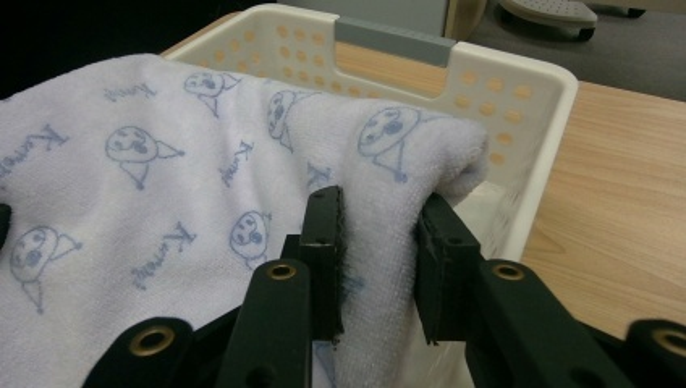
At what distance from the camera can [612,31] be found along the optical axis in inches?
57.98

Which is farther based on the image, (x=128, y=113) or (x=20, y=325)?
(x=128, y=113)

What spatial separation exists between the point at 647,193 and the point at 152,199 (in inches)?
11.02

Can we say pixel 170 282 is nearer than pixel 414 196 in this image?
No

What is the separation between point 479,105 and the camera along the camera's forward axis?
20.4 cm

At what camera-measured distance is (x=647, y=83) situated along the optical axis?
124.1 cm

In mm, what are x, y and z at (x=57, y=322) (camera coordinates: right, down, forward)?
(-78, 36, 96)

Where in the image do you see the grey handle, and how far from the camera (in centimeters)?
[393,41], 21.1 centimeters

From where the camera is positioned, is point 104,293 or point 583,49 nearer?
point 104,293

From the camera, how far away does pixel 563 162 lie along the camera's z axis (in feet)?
0.800

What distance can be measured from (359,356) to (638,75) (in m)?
1.675

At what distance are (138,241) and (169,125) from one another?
62mm

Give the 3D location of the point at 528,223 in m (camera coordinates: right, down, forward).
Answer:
(0.062, 0.010, 0.117)

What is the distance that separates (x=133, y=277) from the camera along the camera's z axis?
10.2cm

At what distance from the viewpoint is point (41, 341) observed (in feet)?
0.313

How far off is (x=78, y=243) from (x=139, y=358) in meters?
0.072

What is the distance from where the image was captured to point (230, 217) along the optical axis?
11.8 centimetres

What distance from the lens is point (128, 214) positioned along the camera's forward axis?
114mm
